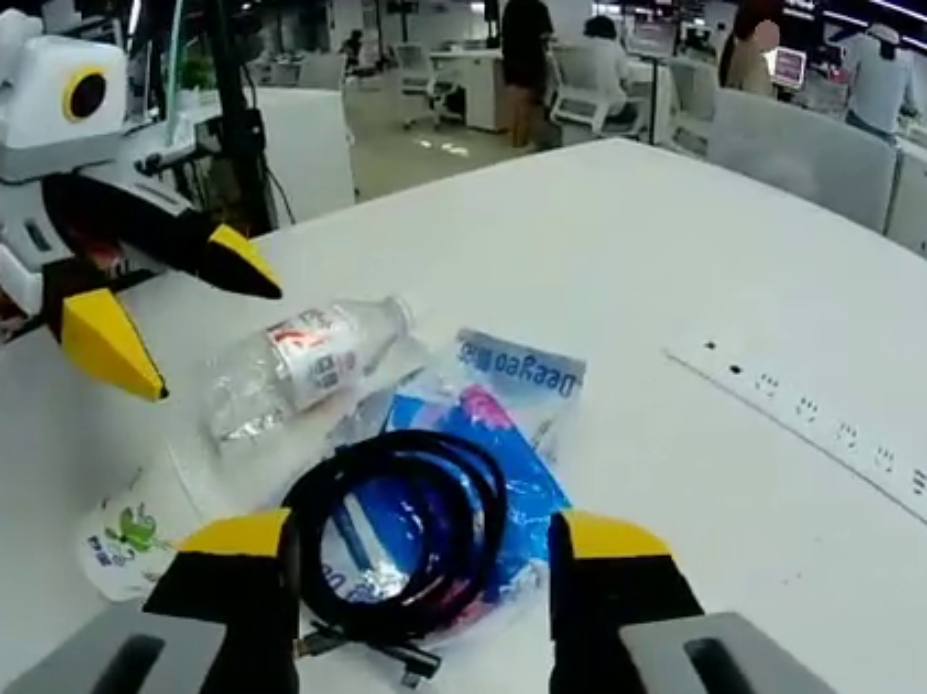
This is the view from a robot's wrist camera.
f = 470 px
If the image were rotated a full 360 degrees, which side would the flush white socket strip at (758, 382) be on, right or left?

Right

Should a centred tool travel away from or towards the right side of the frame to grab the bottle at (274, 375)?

Away from

